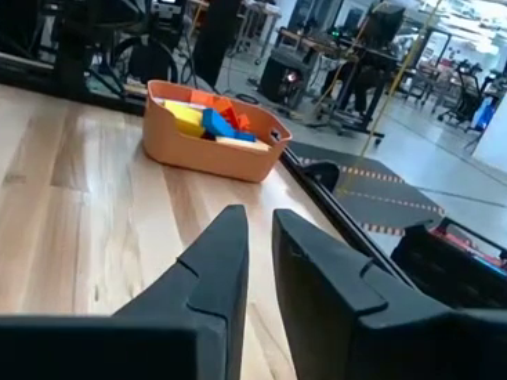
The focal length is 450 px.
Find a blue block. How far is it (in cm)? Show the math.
Location: (216, 125)
Edge pixels: (203, 113), (228, 137)
Apparent size = √((228 − 203)² + (137 − 113)²) = 35 px
Actual size ≈ 4.7 cm
Distance from the camera = focal length × actual size / apparent size = 450 × 4.7 / 35 = 60.4 cm
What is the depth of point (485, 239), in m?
2.197
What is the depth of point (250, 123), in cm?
72.1
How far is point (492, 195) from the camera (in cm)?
448.1
